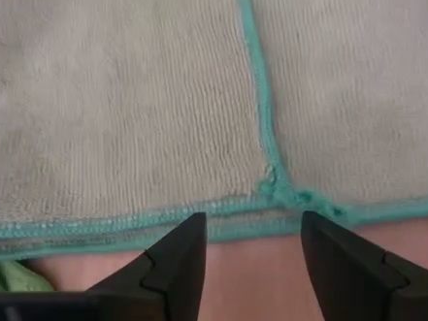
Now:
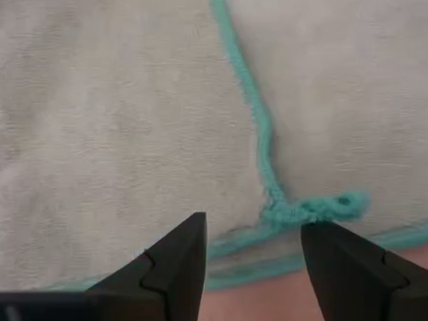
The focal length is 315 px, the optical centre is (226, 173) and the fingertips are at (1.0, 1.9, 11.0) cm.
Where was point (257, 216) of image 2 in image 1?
[254, 188]
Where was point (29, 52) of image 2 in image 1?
out of view
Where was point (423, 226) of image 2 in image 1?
[405, 203]
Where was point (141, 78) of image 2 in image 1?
[143, 25]
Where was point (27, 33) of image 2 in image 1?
out of view
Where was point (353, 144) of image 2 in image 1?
[352, 122]
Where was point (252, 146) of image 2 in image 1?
[253, 113]
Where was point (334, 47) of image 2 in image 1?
[345, 25]
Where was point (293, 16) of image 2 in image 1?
out of view
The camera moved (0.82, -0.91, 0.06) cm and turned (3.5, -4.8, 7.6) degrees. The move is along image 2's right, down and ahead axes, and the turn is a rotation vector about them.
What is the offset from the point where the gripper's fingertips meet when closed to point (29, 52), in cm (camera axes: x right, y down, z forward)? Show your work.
In image 1: out of view, so can't triangulate
Estimated depth ≈ 19.1 cm
Right of the camera ≈ -12.1 cm
Down from the camera ≈ -7.4 cm
From the fingertips = (right, down, depth) - fingertips = (-12.1, -7.4, 19.1) - (1.0, 1.9, 11.0) = (-13.1, -9.3, 8.1) cm
Between the fingers? no
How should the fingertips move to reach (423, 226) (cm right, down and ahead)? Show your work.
In image 1: (405, 203)
Lens distortion: small
With the camera's turn undone = (405, 203) rotated by (-3.5, 4.8, -7.6) degrees = (447, 197)
Disparity in y = 197 - 226 = -29 px
Pixels from centre = 197 - 173 = 24 px
Depth = (focal length * move down - pixels from centre * move ahead) / disparity = (315 * (-0.91) - 24 * 0.06) / (-29) = (-286.65 - 1.44) / (-29) = -288.09 / (-29) = 9.9 cm
Right of the camera = (x - centre x) * depth / focal length = (423 - 226) * 9.9 / 315 = 6.2 cm
Down from the camera = (y - centre y) * depth / focal length = (226 - 173) * 9.9 / 315 = 1.7 cm
From the fingertips = (right, down, depth) - fingertips = (6.2, 1.7, 9.9) - (1.0, 1.9, 11.0) = (5.2, -0.2, -1.1) cm
Between the fingers? no
